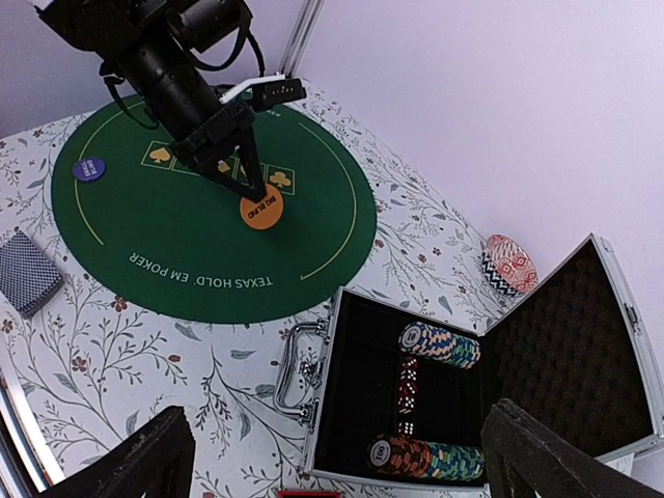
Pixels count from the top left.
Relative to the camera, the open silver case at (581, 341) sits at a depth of 27.3 cm.
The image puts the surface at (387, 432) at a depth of 32.9 cm.
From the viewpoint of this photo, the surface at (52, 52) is 36.7 cm away.
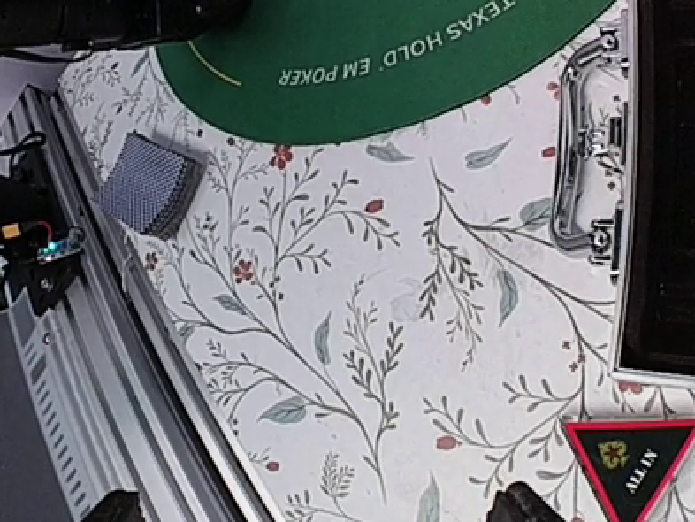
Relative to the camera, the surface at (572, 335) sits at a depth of 25.8 cm.
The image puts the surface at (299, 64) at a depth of 38.6 cm.
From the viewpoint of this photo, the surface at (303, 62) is 38.5 cm away.
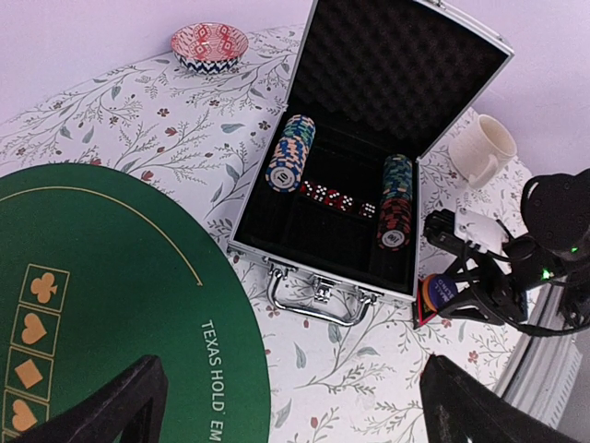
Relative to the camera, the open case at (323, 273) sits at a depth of 29.8 cm.
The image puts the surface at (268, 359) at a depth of 27.7 cm.
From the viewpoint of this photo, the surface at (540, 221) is 17.8 cm away.
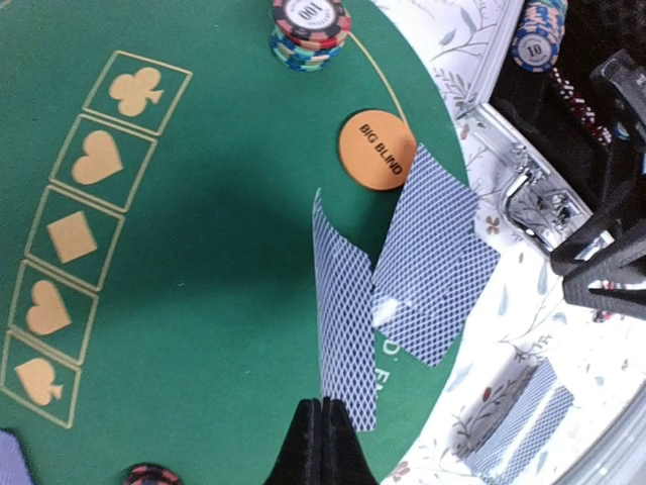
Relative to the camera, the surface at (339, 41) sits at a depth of 16.5 cm.
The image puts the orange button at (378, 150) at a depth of 19.2 cm.
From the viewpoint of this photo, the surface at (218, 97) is 17.7 cm away.
